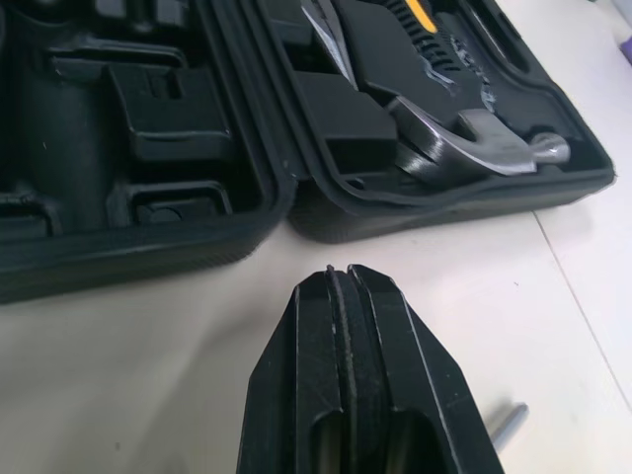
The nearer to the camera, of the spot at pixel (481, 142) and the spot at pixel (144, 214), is the spot at pixel (144, 214).
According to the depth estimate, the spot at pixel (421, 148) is 0.156 meters from the camera.
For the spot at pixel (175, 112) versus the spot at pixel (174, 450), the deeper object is the spot at pixel (175, 112).
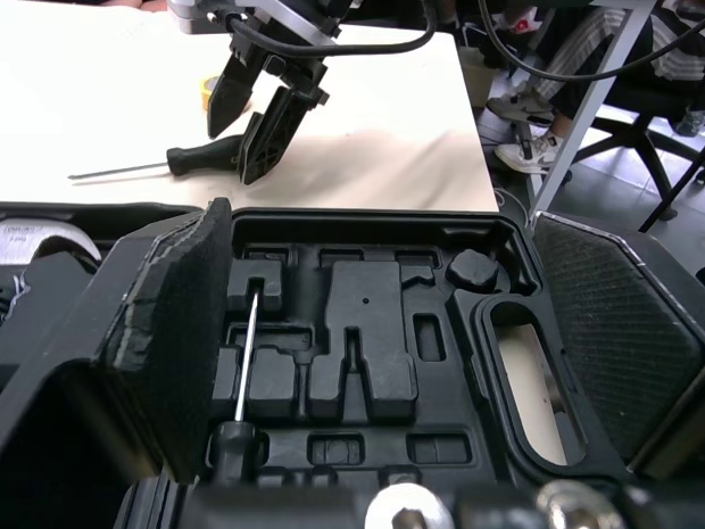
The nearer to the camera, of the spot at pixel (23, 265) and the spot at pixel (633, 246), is the spot at pixel (633, 246).
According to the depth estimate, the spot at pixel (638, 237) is 0.074 meters from the camera.
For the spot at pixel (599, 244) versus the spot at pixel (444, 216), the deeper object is the spot at pixel (444, 216).
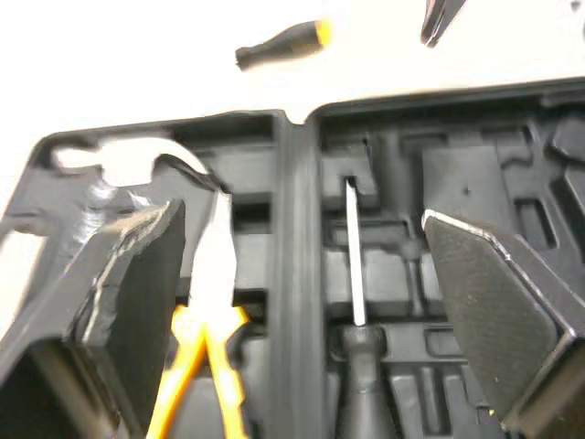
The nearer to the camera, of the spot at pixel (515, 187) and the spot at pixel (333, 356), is the spot at pixel (333, 356).
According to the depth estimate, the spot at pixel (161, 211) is 0.085 meters from the camera.
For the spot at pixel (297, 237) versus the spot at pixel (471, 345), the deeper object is the spot at pixel (297, 237).
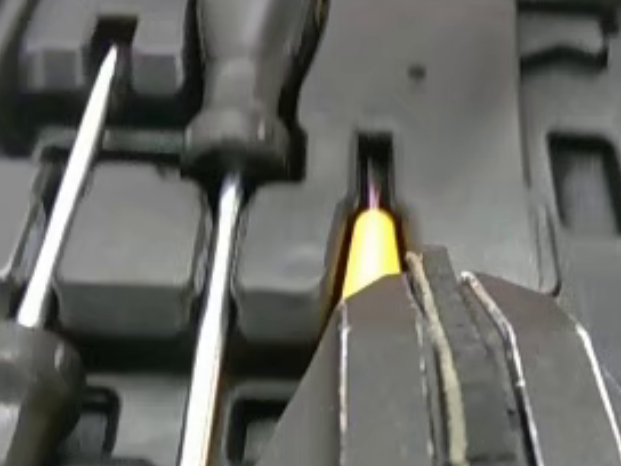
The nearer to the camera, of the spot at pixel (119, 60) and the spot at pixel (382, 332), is the spot at pixel (382, 332).
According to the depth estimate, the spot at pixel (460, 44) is 0.182 meters from the camera.
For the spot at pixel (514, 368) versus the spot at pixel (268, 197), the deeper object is the spot at pixel (268, 197).
